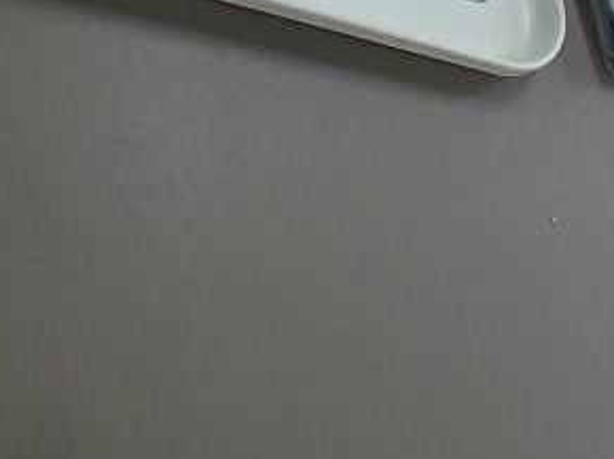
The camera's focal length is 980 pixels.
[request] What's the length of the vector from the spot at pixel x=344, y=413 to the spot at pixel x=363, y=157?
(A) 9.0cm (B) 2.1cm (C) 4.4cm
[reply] (A)
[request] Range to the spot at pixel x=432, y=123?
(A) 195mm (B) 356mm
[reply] (B)
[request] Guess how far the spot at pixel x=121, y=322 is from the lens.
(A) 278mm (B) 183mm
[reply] (A)
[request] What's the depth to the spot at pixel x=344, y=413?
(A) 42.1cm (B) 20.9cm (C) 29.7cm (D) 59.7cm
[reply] (C)
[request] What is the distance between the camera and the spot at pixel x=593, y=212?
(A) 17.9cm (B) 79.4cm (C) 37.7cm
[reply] (C)
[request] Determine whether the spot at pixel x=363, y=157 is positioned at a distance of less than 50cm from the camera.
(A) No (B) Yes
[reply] (B)
